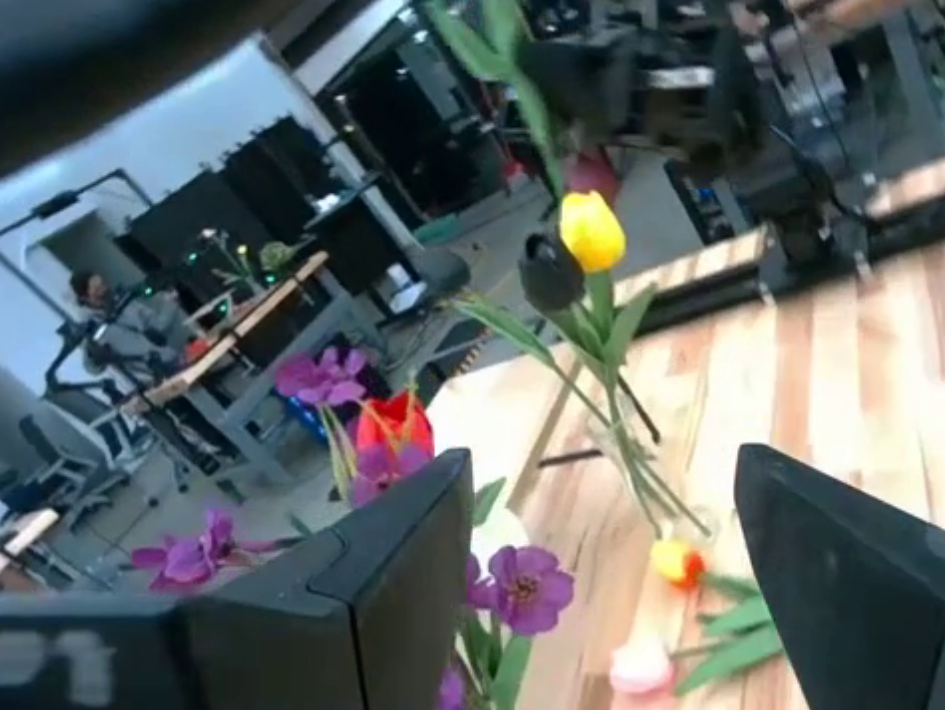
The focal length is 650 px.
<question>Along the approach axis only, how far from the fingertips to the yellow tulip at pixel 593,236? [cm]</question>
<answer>25.7</answer>
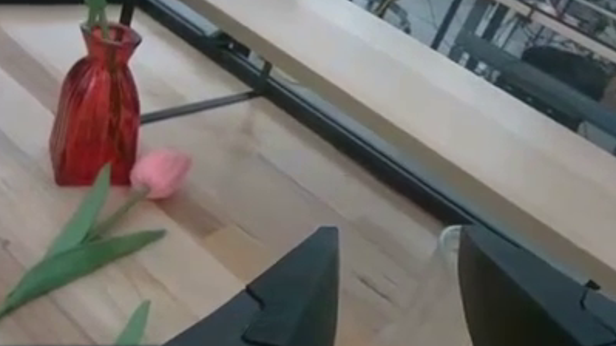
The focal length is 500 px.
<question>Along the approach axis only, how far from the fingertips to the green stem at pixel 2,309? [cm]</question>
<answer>11.6</answer>
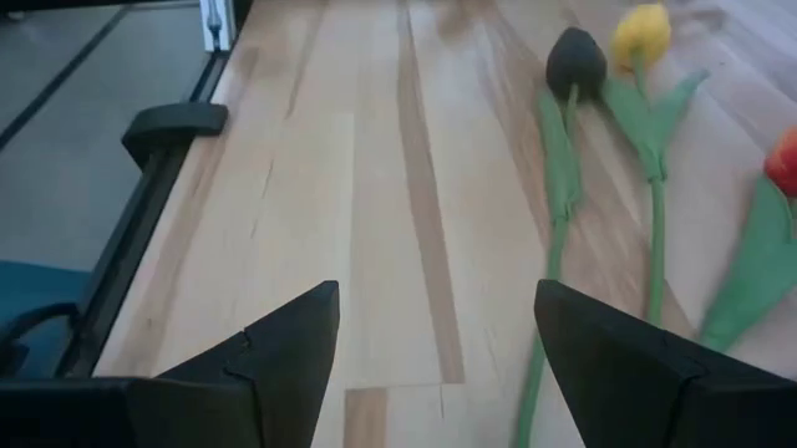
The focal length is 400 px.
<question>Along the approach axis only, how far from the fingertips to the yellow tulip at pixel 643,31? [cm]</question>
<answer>18.0</answer>
